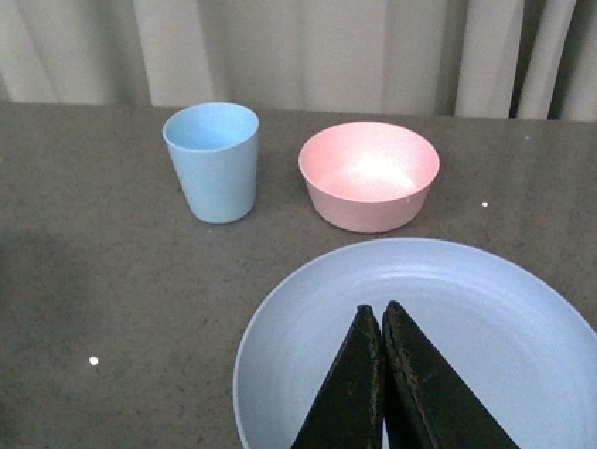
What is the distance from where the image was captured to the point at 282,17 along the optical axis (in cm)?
59.8

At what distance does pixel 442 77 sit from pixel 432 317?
0.335 metres

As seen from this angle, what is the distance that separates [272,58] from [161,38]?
121mm

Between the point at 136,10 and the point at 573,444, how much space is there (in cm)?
54.3

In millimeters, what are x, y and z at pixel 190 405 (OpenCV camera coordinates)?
(-65, 110, 355)

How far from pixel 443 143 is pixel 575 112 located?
0.163 meters

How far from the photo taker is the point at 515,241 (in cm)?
45.7

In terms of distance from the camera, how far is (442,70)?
0.615 metres

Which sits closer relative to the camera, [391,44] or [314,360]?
[314,360]

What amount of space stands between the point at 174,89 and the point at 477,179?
0.347m

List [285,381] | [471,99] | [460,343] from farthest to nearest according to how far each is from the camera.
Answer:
[471,99] > [460,343] > [285,381]

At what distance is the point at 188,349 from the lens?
38.8cm

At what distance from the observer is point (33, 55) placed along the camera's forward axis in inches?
25.11

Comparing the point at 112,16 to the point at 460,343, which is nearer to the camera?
the point at 460,343

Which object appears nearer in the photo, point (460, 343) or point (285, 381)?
point (285, 381)

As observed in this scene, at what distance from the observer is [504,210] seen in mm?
489

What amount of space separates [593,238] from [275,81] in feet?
1.247

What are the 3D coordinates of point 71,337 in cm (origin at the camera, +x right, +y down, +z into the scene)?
(-15.6, 7.7, 40.2)

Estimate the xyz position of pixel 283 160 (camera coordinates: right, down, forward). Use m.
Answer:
(-0.014, -0.064, 0.563)

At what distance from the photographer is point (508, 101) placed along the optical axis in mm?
603

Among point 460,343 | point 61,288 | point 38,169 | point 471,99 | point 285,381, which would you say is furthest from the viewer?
point 471,99

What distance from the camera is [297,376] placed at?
14.01 inches

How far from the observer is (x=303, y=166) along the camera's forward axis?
48.1 centimetres
